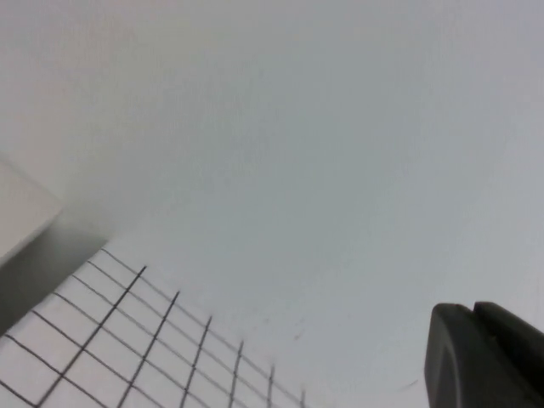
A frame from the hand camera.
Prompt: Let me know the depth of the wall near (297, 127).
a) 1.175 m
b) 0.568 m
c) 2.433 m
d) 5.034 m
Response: b)

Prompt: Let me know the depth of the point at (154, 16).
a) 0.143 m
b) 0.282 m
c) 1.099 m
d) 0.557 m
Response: d)

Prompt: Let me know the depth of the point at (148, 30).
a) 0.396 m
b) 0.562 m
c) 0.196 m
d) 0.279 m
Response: b)

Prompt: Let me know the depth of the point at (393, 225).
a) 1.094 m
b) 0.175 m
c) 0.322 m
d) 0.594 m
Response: d)

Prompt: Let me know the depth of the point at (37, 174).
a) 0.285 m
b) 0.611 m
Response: b)

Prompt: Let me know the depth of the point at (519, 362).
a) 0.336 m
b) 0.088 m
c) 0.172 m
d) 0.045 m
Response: b)

